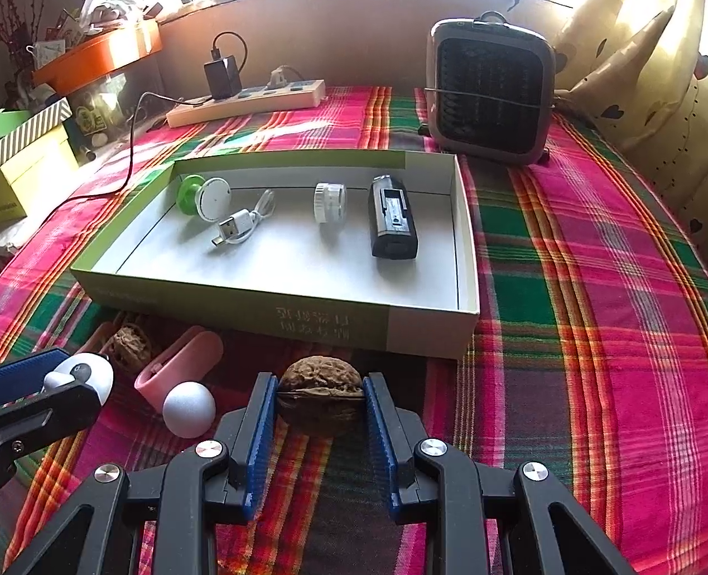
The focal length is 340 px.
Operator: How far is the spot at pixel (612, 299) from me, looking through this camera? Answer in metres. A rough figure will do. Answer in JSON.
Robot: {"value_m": 0.18}
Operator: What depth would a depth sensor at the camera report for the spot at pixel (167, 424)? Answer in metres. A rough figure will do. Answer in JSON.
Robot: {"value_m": 0.12}
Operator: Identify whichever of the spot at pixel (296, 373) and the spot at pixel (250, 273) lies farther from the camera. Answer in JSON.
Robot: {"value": "spot at pixel (250, 273)"}
